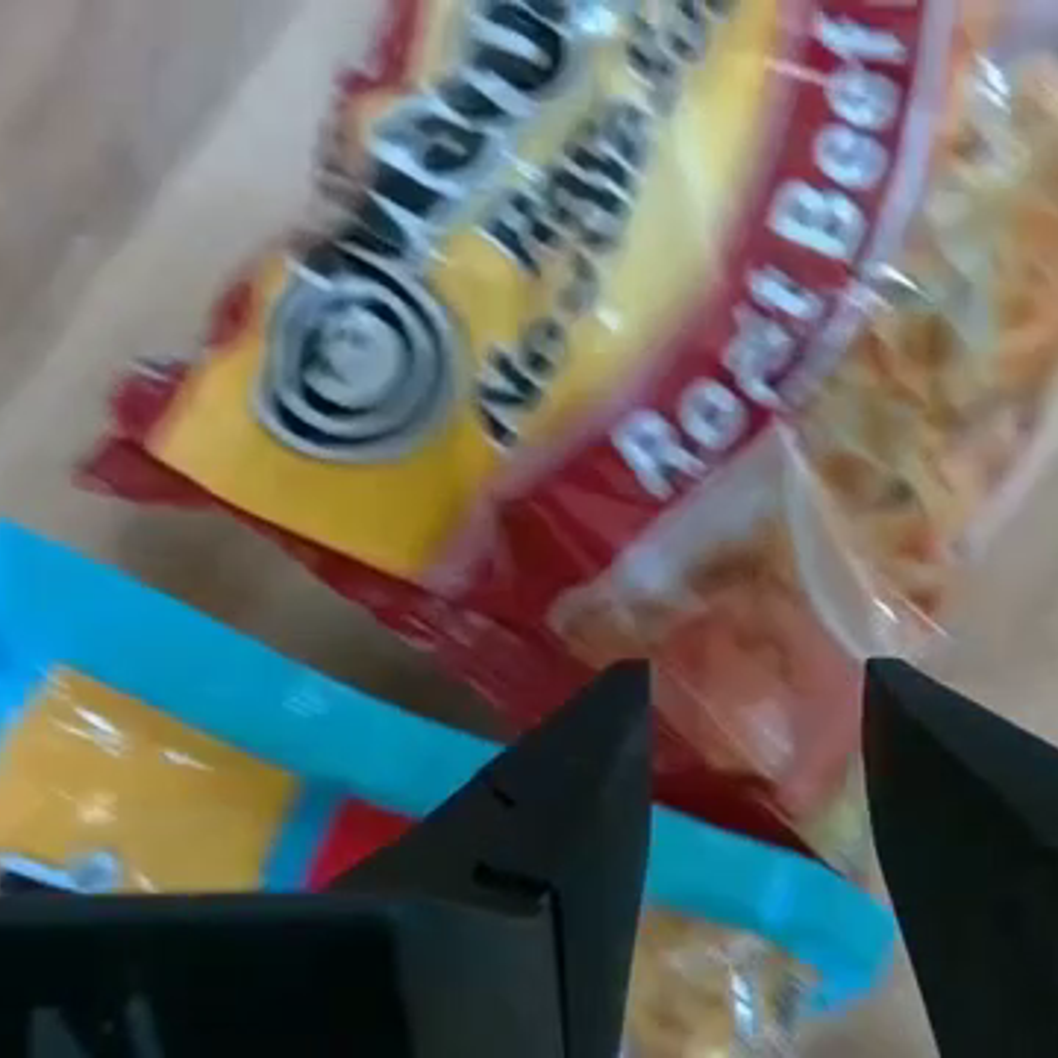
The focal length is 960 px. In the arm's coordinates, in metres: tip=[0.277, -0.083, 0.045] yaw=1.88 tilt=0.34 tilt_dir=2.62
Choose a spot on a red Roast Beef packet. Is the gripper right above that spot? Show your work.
Red Roast Beef packet: pixel (659, 354)
Spot straight below the gripper: (748, 699)
Error right in the image ≈ -0.012 m
Error up in the image ≈ 0.039 m
Image right, in the arm's axes = (cos(yaw), sin(yaw)) = (cos(1.88), sin(1.88)) = (-0.304, 0.953)
Image up, in the arm's axes = (-sin(yaw), cos(yaw)) = (-0.953, -0.304)
Move = error right × image right + error up × image up = -0.012 × (-0.304, 0.953) + 0.039 × (-0.953, -0.304) = (-0.034, -0.023) m
Target = tip + move = (0.277, -0.083) + (-0.034, -0.023) = (0.243, -0.106) m
Distance to move = √((-0.034)² + (-0.023)²) = 0.041 m
Lined up (within 0.02 m)? 0.041 ≥ 0.02, so no
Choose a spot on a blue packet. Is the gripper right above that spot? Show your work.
Blue packet: pixel (163, 739)
Spot straight below the gripper: (748, 699)
Error right in the image ≈ -0.066 m
Error up in the image ≈ -0.002 m
Image right, in the arm's axes = (cos(yaw), sin(yaw)) = (cos(1.88), sin(1.88)) = (-0.304, 0.953)
Image up, in the arm's axes = (-sin(yaw), cos(yaw)) = (-0.953, -0.304)
Move = error right × image right + error up × image up = -0.066 × (-0.304, 0.953) + (-0.002) × (-0.953, -0.304) = (0.022, -0.062) m
Target = tip + move = (0.277, -0.083) + (0.022, -0.062) = (0.299, -0.145) m
Distance to move = √(0.022² + (-0.062)²) = 0.066 m
Lined up (within 0.02 m)? 0.066 ≥ 0.02, so no
